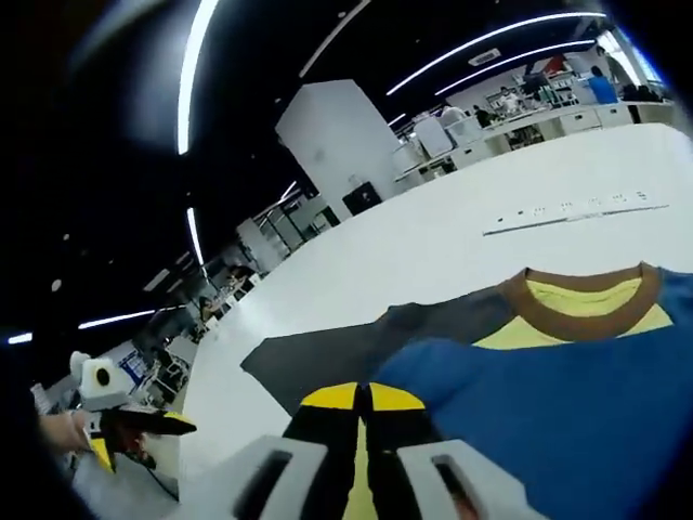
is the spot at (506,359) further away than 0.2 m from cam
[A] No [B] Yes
[A] No
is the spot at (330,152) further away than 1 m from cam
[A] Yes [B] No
[A] Yes
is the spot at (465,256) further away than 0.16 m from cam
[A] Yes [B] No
[A] Yes
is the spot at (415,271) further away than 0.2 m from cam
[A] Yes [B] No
[A] Yes
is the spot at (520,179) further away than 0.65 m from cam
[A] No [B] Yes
[A] No
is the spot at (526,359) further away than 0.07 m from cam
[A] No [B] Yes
[B] Yes
